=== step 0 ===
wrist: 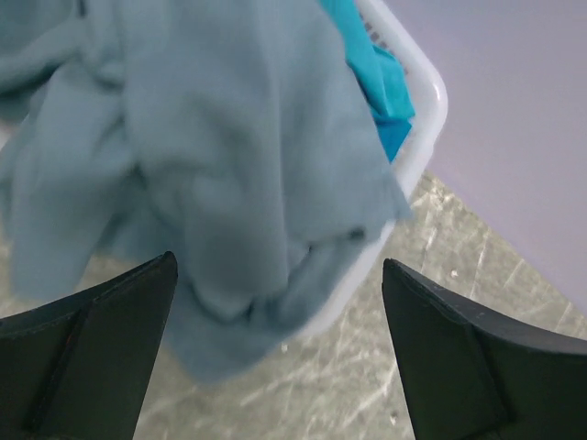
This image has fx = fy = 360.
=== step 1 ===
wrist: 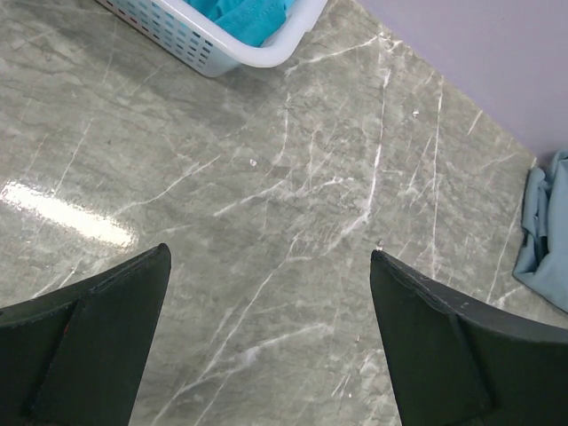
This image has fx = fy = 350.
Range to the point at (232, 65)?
roughly 285 mm
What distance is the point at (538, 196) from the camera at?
roughly 552 mm
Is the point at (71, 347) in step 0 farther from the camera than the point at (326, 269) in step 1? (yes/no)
no
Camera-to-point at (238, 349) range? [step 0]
roughly 198 mm
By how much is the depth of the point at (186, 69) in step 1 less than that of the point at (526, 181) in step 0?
75 mm
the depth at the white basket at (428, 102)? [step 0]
roughly 322 mm
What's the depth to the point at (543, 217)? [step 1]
roughly 541 mm
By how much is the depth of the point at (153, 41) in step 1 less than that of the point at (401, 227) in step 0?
119 mm
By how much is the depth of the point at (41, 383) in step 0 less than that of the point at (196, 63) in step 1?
233 mm
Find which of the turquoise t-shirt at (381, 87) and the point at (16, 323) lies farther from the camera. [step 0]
the turquoise t-shirt at (381, 87)
